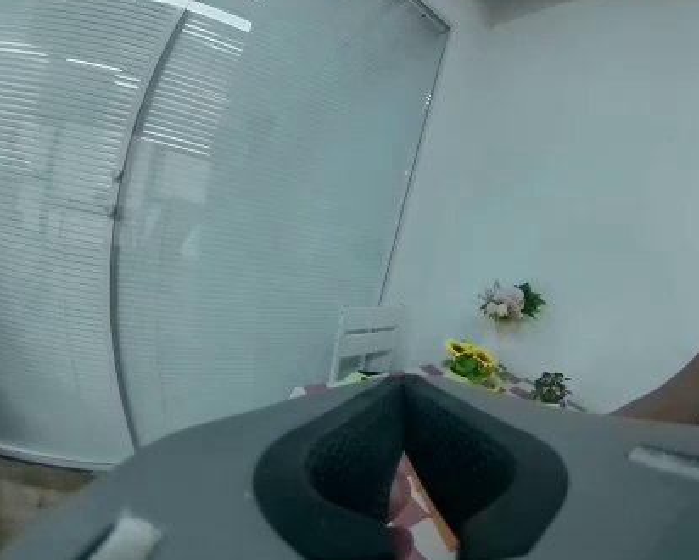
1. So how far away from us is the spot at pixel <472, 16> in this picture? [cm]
87.8 centimetres
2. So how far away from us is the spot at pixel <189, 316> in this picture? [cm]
84.7 centimetres
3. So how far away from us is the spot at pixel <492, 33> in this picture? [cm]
91.3 centimetres
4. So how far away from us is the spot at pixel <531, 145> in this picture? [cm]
80.0 centimetres
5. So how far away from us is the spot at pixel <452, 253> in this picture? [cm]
115.5 centimetres
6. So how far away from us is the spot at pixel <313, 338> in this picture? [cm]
111.0 centimetres
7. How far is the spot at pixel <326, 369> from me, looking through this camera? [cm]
119.3 centimetres
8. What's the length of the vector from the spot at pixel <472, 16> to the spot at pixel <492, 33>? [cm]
15.7 centimetres
